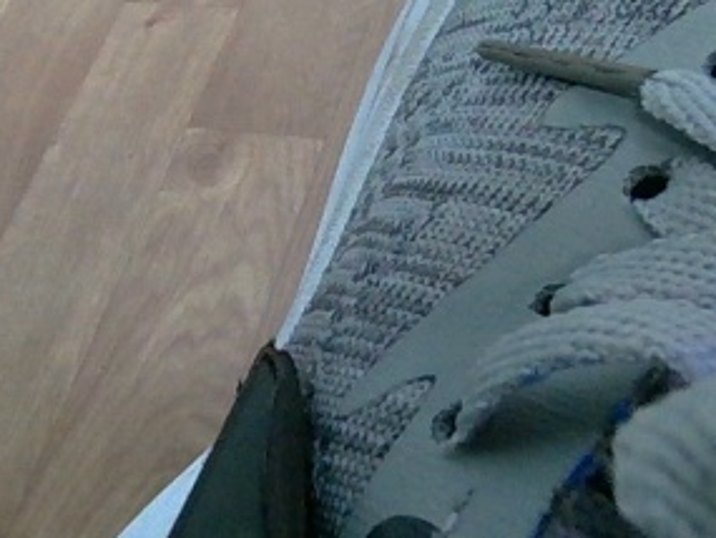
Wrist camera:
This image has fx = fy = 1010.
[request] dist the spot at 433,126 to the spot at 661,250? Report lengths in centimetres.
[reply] 3.4 cm.
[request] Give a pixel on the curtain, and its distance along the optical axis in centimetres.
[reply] No curtain in view.
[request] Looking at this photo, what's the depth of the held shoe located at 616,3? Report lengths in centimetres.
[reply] 10.0 cm.
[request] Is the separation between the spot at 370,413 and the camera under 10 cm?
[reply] Yes.
